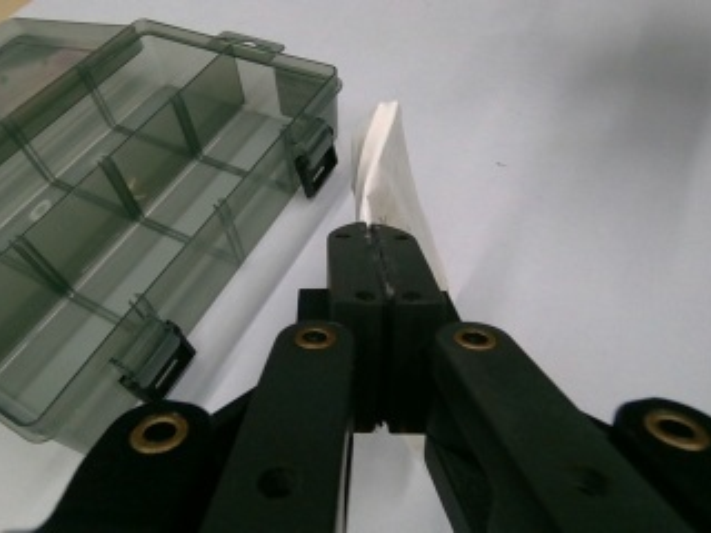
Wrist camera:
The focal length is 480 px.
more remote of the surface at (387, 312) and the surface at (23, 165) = The surface at (23, 165)
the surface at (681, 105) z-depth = 10.8 in
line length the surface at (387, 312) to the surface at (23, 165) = 9.4 in
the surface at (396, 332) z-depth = 3.2 in
